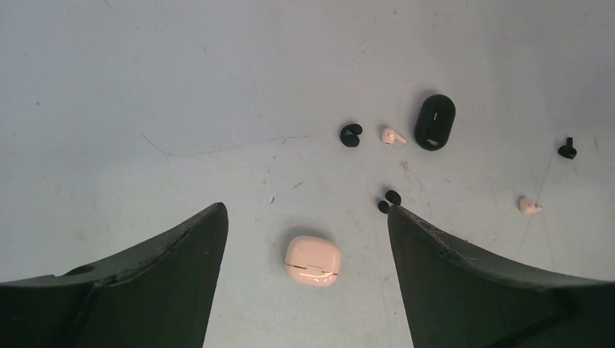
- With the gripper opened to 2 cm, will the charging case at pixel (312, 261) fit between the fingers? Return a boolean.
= false
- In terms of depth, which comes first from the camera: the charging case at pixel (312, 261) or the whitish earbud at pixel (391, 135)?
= charging case
